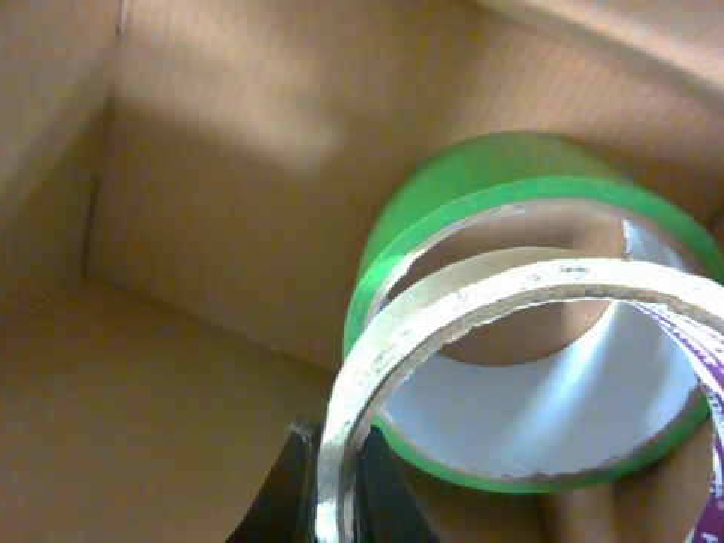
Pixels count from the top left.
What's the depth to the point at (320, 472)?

That's 3 in.

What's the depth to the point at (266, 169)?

That's 6 in.

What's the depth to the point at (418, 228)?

That's 4 in.

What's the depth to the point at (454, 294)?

That's 3 in.

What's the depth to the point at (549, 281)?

That's 3 in.

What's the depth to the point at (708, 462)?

That's 5 in.

